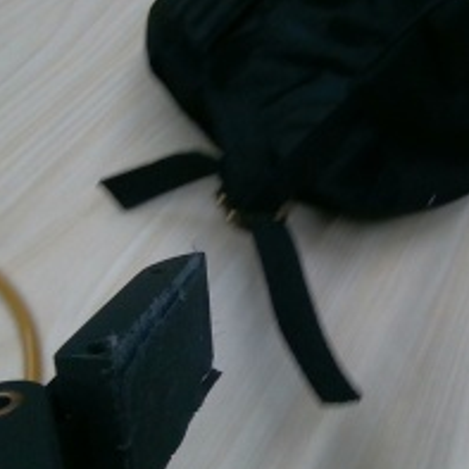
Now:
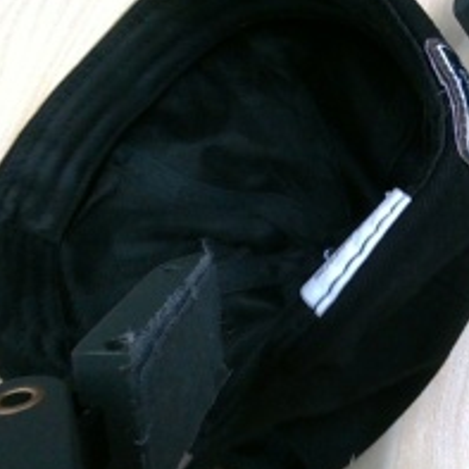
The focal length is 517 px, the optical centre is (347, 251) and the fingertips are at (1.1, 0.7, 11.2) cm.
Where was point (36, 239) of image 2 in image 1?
[191, 41]
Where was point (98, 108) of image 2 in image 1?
out of view
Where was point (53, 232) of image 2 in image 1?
[203, 43]
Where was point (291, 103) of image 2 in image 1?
out of view
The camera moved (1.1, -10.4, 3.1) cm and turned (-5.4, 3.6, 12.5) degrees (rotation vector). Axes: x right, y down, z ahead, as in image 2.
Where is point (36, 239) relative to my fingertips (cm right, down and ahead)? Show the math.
In image 1: (191, 41)
Lens distortion: small
With the camera's turn undone = (191, 41) rotated by (5.4, -3.6, -12.5) degrees = (97, 22)
Parallax in y = 22 - 239 = -217 px
Pixels from centre = 22 - 251 = -229 px
Depth = (focal length * move down - pixels from centre * move ahead) / parallax = (517 * (-10.4) - (-229) * 3.1) / (-217) = (-5376.8 - (-709.9)) / (-217) = -4666.9 / (-217) = 21.5 cm
Right of the camera = (x - centre x) * depth / focal length = (36 - 347) * 21.5 / 517 = -12.9 cm
Down from the camera = (y - centre y) * depth / focal length = (239 - 251) * 21.5 / 517 = -0.5 cm
From the fingertips = (right, down, depth) - fingertips = (-12.9, -0.5, 21.5) - (1.1, 0.7, 11.2) = (-14.0, -1.2, 10.3) cm
Between the fingers? no
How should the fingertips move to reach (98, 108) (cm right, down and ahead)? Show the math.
In image 1: out of view, so can't triangulate
Estimated depth: about 22.5 cm
Right of the camera = (x - centre x) * depth / focal length = (98 - 347) * 22.5 / 517 = -10.8 cm
Down from the camera = (y - centre y) * depth / focal length = (108 - 251) * 22.5 / 517 = -6.2 cm
From the fingertips = (right, down, depth) - fingertips = (-10.8, -6.2, 22.5) - (1.1, 0.7, 11.2) = (-11.9, -6.9, 11.3) cm
Between the fingers? no
